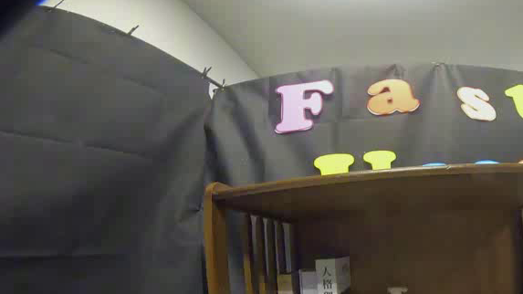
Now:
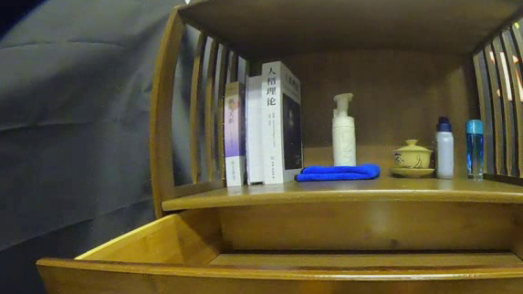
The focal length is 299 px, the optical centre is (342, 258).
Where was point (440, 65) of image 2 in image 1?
[488, 228]
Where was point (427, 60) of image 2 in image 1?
[476, 223]
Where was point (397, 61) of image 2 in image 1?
[447, 228]
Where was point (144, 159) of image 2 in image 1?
out of view
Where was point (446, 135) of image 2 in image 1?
out of view
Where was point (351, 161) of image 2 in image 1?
out of view
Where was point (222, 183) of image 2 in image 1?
out of view
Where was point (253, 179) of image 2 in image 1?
out of view
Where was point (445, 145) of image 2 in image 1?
out of view
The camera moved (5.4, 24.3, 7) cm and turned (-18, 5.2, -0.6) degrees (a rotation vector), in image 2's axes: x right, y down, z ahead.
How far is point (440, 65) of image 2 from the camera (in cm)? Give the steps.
In image 1: (488, 228)
Lens distortion: too large to triangulate
Estimated depth ≈ 52.3 cm
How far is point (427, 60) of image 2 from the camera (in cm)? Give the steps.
In image 1: (476, 223)
Lens distortion: too large to triangulate
Estimated depth ≈ 52.2 cm
